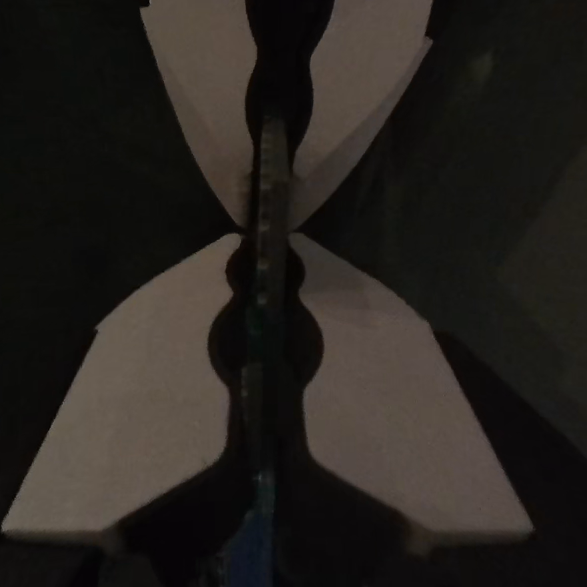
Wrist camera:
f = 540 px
Which would the camera see as farther away: the plate @ x=274, y=164 or the blue brick @ x=250, y=562?
The blue brick is deeper.
Length of the straight line joining the plate @ x=274, y=164 and the blue brick @ x=250, y=562 (m)?
~0.106 metres
how far between the spot at pixel x=192, y=486 and the spot at pixel x=172, y=235
In m, please.
Best guess: 0.149 metres.
